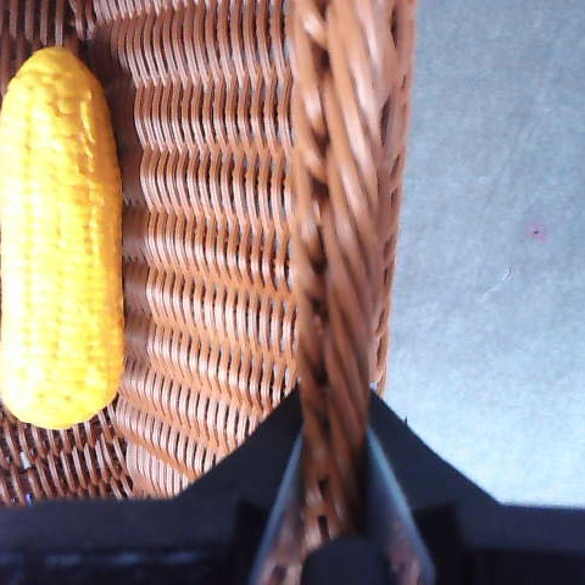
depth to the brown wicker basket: 9.8 cm
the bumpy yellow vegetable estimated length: 14.6 cm
